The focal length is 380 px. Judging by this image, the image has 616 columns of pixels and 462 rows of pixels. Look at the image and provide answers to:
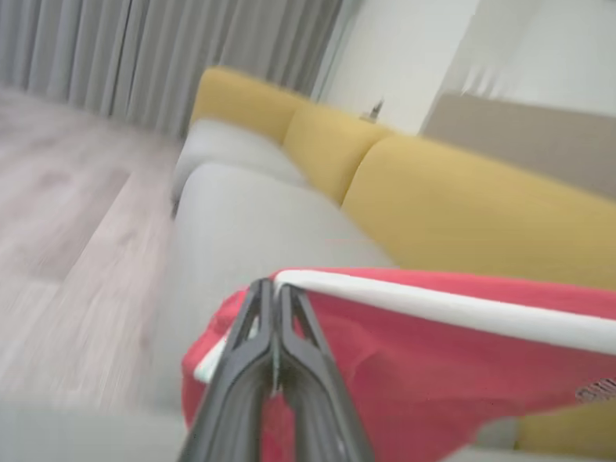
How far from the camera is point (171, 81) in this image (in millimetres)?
3191

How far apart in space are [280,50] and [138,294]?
9.430 ft

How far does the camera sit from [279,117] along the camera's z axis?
2.674 meters

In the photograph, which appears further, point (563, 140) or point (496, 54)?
point (496, 54)

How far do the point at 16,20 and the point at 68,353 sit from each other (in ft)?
10.380

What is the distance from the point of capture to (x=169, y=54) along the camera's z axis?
10.231 ft

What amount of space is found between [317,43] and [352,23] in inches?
18.77

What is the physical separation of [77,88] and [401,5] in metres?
2.485

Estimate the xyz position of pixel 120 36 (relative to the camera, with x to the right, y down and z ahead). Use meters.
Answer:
(-1.468, -1.525, 2.968)

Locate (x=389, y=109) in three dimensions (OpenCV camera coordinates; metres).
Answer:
(0.426, -0.641, 2.126)

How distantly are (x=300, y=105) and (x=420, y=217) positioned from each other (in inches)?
68.56

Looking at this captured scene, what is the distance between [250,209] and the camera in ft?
3.103

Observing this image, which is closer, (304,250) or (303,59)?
(304,250)

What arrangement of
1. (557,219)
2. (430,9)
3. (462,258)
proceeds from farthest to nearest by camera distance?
(430,9) → (462,258) → (557,219)

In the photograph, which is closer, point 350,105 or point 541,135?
point 541,135

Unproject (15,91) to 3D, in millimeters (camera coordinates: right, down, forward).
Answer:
(-2215, -1070, 2755)

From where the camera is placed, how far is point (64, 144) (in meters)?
2.059

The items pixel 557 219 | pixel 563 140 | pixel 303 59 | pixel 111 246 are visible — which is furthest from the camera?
pixel 303 59

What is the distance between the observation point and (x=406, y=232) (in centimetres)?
114.2

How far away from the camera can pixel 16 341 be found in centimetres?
73.6

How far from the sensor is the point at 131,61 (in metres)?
3.057

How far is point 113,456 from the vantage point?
0.248 m

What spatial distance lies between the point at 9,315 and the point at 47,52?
9.606ft
